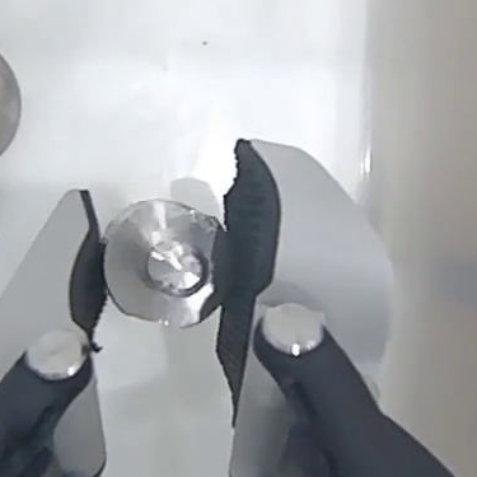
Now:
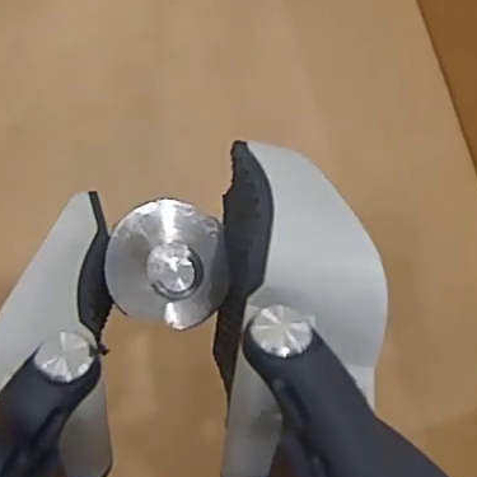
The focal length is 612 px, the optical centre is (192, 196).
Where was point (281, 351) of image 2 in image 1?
moved
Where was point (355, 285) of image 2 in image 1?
moved
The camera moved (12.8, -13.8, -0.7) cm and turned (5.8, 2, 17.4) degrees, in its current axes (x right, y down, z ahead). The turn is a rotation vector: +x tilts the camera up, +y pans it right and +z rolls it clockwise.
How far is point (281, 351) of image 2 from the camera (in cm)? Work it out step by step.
In image 1: it moved, so can't triangulate
Depth by eye ~ 8.6 cm
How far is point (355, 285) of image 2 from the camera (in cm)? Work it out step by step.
In image 1: it moved, so can't triangulate
Depth by eye ~ 9.8 cm
